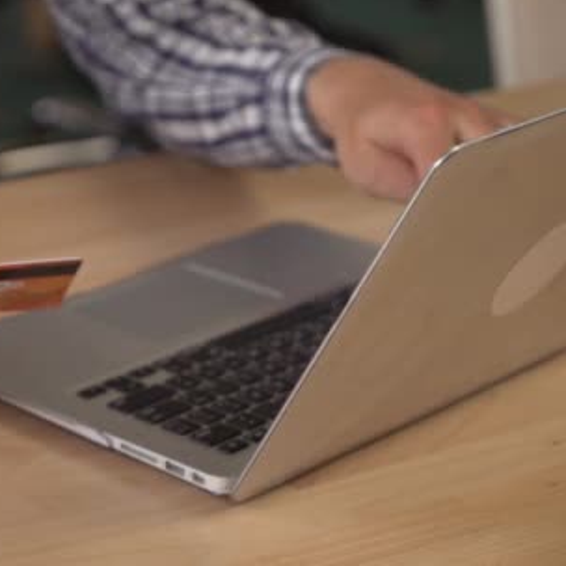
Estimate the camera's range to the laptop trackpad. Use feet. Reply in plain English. Looks like 5 feet.
